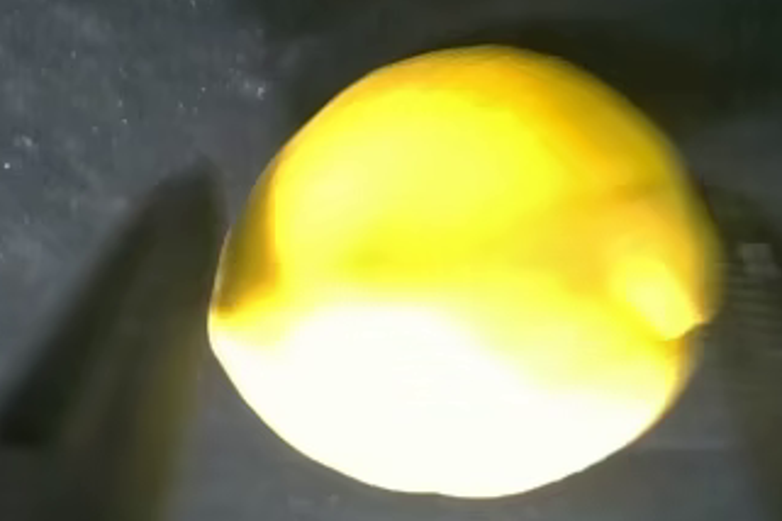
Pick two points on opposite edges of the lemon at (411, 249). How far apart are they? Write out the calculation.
True size ≈ 6.3 cm
Endpoints: (260, 180), (686, 374)
Apparent size = √((686 - 260)² + (374 - 180)²) = 468 px
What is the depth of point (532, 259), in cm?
9.4
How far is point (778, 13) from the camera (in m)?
0.108
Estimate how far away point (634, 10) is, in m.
0.110
